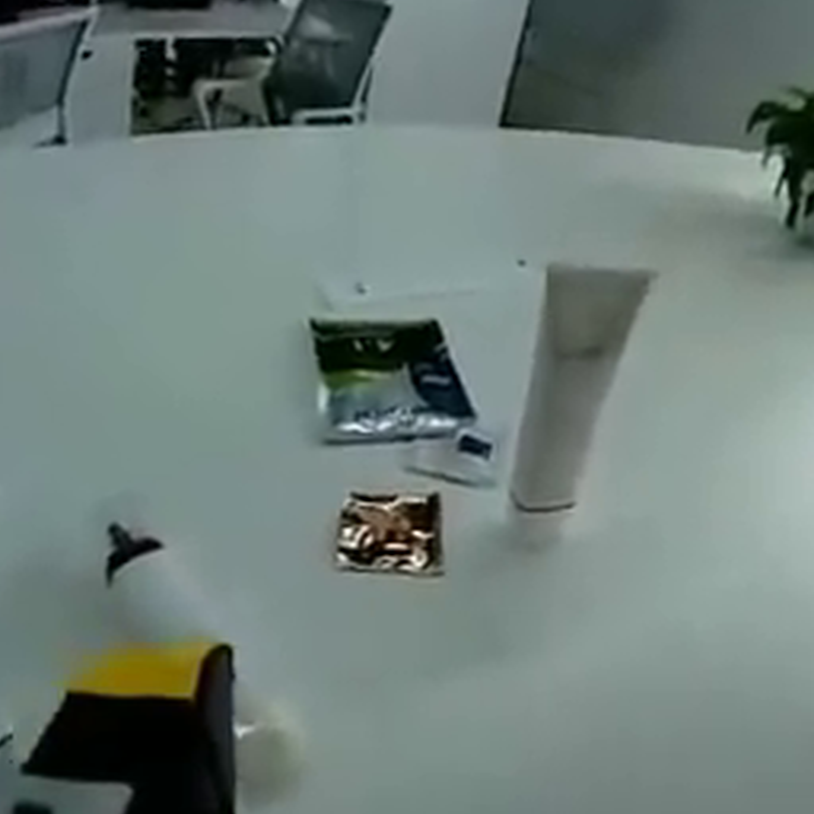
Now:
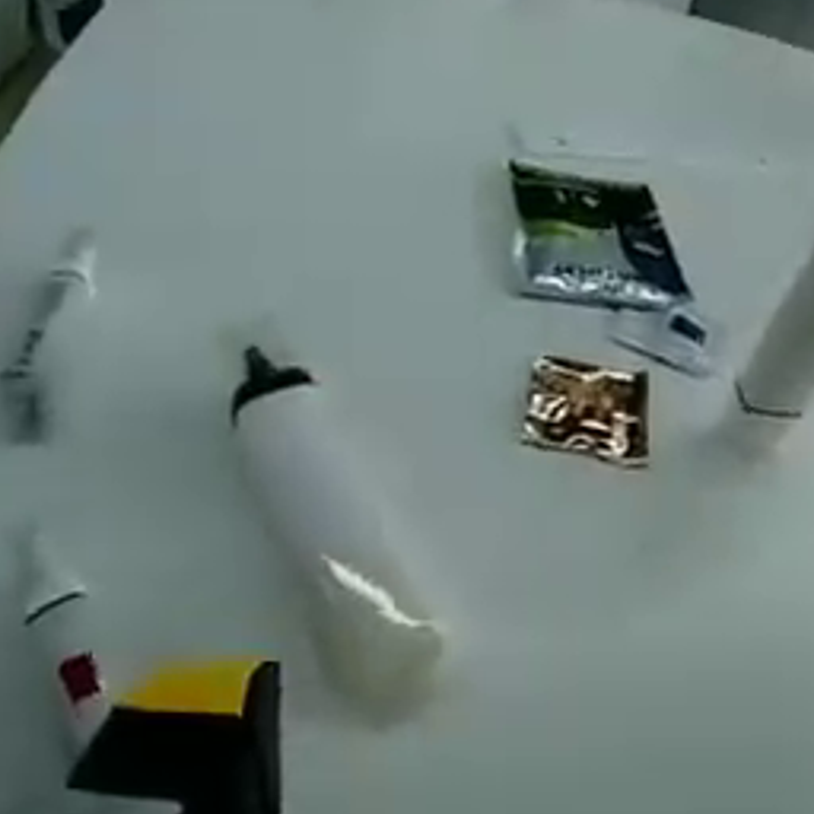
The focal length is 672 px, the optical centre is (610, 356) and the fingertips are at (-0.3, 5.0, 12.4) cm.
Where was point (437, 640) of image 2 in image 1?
[289, 738]
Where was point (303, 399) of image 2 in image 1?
[160, 560]
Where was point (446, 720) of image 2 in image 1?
[309, 799]
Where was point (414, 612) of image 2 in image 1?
[263, 714]
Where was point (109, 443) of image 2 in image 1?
[20, 613]
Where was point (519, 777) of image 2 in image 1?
out of view
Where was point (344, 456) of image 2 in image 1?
[196, 601]
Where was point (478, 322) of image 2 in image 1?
[296, 471]
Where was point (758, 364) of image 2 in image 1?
[520, 471]
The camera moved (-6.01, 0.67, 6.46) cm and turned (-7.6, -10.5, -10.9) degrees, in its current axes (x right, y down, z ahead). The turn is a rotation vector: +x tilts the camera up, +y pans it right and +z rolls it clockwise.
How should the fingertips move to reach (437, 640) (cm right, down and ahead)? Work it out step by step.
Match in image 1: (289, 738)
Lens distortion: too large to triangulate
Depth: about 20.9 cm
Right of the camera: about -5.9 cm
Down from the camera: about 9.7 cm
Offset = (right, down, depth) - fingertips = (-5.9, 9.7, 20.9) - (-0.3, 5.0, 12.4) = (-5.6, 4.7, 8.5) cm
Between the fingers? no
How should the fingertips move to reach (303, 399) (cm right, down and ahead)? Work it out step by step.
Match in image 1: (160, 560)
Lens distortion: too large to triangulate
Depth: about 25.1 cm
Right of the camera: about -12.4 cm
Down from the camera: about 1.7 cm
Offset = (right, down, depth) - fingertips = (-12.4, 1.7, 25.1) - (-0.3, 5.0, 12.4) = (-12.1, -3.3, 12.7) cm
Between the fingers? no
